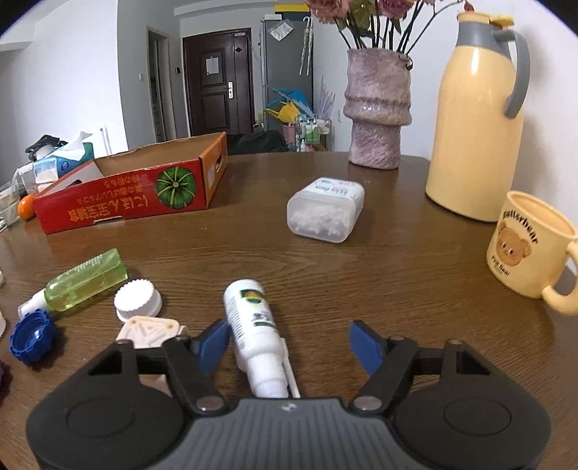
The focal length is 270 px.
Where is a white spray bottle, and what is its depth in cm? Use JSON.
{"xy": [254, 328], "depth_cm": 15.2}
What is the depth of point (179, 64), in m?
3.356
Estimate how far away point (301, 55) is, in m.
2.321
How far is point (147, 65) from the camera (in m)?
2.393
